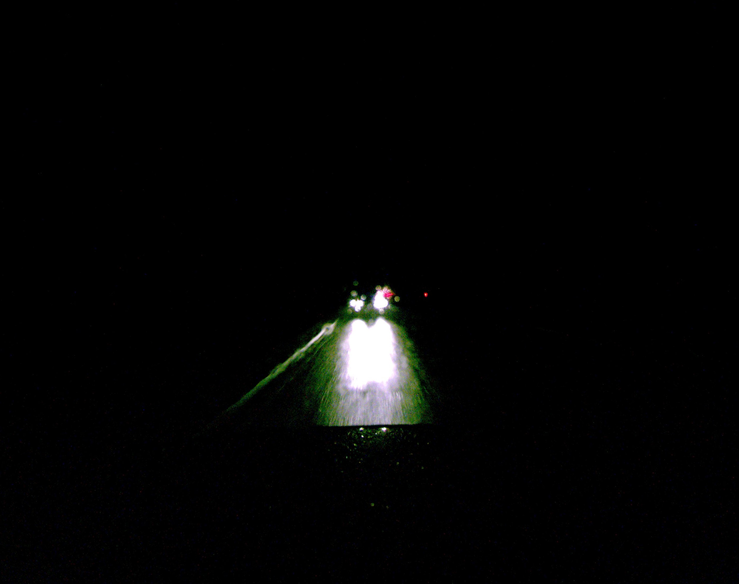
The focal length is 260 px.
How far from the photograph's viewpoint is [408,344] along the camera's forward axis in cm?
811

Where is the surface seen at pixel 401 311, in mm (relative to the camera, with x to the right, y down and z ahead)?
(2416, 1334, 20668)

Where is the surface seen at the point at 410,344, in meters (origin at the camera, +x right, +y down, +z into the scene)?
(1.25, 1.53, 8.13)

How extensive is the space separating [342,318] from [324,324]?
3337 mm

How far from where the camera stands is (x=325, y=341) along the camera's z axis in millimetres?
8992

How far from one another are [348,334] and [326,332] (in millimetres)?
898

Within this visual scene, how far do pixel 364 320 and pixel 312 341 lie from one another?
6.76 metres

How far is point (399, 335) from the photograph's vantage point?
9.62 metres

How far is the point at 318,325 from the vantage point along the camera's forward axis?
12.6 m

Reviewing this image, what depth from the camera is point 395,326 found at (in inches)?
475

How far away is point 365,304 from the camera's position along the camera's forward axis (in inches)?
676

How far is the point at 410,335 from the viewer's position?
31.5 feet

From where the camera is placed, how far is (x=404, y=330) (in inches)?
429

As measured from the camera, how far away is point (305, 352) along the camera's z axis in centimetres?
705

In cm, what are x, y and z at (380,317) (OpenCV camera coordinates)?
(62, 151, 1734)
